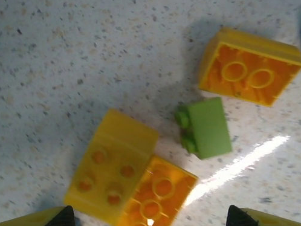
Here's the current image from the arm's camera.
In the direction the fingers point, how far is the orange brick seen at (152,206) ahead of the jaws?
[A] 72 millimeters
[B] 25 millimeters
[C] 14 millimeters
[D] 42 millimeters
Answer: D
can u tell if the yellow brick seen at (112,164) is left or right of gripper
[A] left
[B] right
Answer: A
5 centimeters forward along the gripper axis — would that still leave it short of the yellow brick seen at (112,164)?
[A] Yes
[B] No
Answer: B
